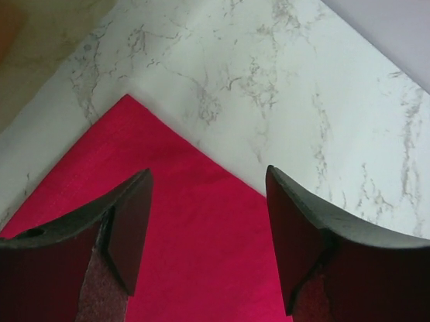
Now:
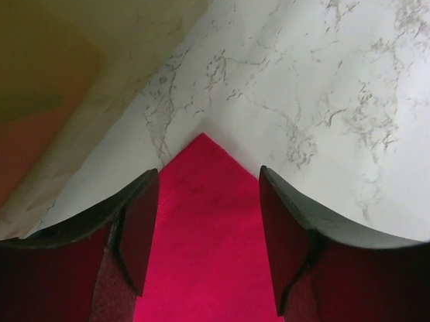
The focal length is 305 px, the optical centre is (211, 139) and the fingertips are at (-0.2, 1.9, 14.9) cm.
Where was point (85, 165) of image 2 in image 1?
[11, 126]
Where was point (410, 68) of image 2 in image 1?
[284, 48]
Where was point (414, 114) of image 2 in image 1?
[288, 82]
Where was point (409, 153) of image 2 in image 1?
[286, 111]
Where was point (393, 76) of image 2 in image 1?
[273, 53]
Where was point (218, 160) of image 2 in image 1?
[142, 118]
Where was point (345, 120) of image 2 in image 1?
[241, 85]
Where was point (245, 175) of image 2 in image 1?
[166, 130]
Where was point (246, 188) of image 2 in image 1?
[168, 141]
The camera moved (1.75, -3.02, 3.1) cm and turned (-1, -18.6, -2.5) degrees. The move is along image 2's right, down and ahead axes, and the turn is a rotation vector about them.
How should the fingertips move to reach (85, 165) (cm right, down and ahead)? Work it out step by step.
Same point in image 1: (11, 126)
Lens distortion: small
Corrected for the turn = (11, 126) rotated by (1, 18.6, 2.5) degrees = (132, 117)
Shift in y = 117 - 165 = -48 px
Pixels from centre = 117 - 139 = -22 px
Depth = (focal length * move down - pixels from centre * move ahead) / shift = (305 * (-3.02) - (-22) * 3.1) / (-48) = (-921.1 - (-68.2)) / (-48) = -852.9 / (-48) = 17.8 cm
Right of the camera = (x - centre x) * depth / focal length = (85 - 211) * 17.8 / 305 = -7.4 cm
Down from the camera = (y - centre y) * depth / focal length = (165 - 139) * 17.8 / 305 = 1.5 cm
From the fingertips = (right, down, depth) - fingertips = (-7.4, 1.5, 17.8) - (-0.2, 1.9, 14.9) = (-7.2, -0.4, 2.9) cm
Is that point where the fingertips would close? no
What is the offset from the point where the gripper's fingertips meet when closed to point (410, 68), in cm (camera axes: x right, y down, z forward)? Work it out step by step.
Same point in image 1: (284, 48)
Lens distortion: small
Corrected for the turn = (284, 48) rotated by (1, 18.6, 2.5) degrees = (408, 34)
Shift in y = 34 - 68 = -34 px
Pixels from centre = 34 - 139 = -105 px
Depth = (focal length * move down - pixels from centre * move ahead) / shift = (305 * (-3.02) - (-105) * 3.1) / (-34) = (-921.1 - (-325.5)) / (-34) = -595.6 / (-34) = 17.5 cm
Right of the camera ~ 11.6 cm
Down from the camera ~ -4.1 cm
From the fingertips = (right, down, depth) - fingertips = (11.6, -4.1, 17.5) - (-0.2, 1.9, 14.9) = (11.8, -6.0, 2.6) cm
Is that point where the fingertips would close? no
